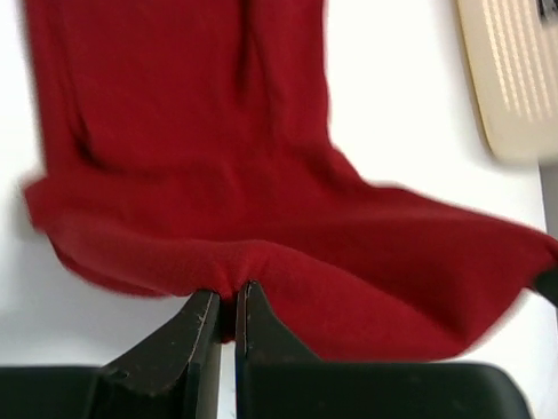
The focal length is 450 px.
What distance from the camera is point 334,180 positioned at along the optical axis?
1.212 feet

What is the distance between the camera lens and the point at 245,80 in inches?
13.87

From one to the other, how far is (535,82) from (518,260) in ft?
1.28

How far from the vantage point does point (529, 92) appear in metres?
0.55

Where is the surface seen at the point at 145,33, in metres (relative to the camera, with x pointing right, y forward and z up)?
(-0.092, 0.312, 0.120)

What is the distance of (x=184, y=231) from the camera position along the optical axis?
11.36 inches

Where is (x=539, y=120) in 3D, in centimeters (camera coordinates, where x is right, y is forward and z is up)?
(29.6, 54.5, 10.0)

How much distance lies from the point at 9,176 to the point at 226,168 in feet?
0.46

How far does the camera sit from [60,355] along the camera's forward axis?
24.6 cm

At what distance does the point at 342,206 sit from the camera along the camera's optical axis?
0.36 meters

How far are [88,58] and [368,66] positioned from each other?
0.930 feet

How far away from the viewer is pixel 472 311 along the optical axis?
21.8cm

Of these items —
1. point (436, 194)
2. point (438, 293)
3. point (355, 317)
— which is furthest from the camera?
point (436, 194)

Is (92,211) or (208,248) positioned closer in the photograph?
(208,248)

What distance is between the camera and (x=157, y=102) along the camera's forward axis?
30.7 centimetres

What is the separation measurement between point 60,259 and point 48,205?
3.2cm

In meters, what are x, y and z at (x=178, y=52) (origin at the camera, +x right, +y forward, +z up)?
(-0.072, 0.326, 0.112)

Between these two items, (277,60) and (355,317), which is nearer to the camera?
(355,317)

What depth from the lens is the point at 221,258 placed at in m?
0.14

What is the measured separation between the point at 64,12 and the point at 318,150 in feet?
0.66

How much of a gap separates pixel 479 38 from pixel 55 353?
22.94 inches

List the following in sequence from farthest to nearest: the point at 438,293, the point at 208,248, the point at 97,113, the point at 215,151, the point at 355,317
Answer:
the point at 215,151 > the point at 97,113 > the point at 438,293 > the point at 355,317 > the point at 208,248

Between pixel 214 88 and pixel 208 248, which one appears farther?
pixel 214 88
